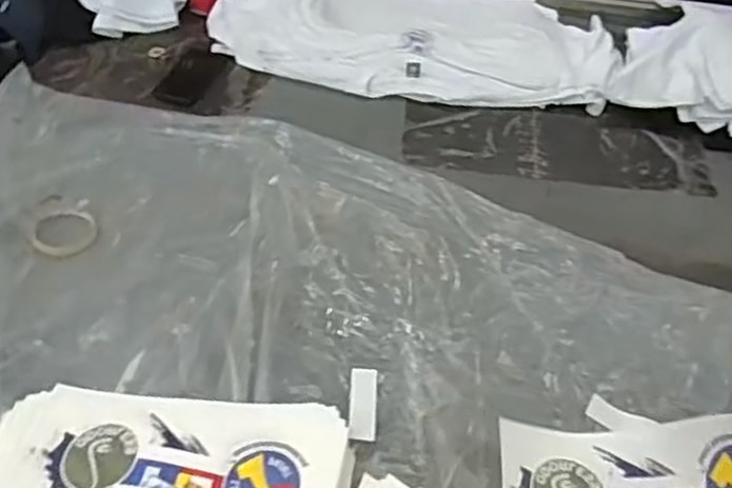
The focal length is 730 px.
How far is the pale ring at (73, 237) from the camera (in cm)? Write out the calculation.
Opposite edges: (29, 233), (97, 233)
True span ≈ 9.4 cm
Span in the image = 97 - 29 = 68 px
Depth = focal length × true span / span in the image = 730 × 9.4 / 68 = 100.9 cm
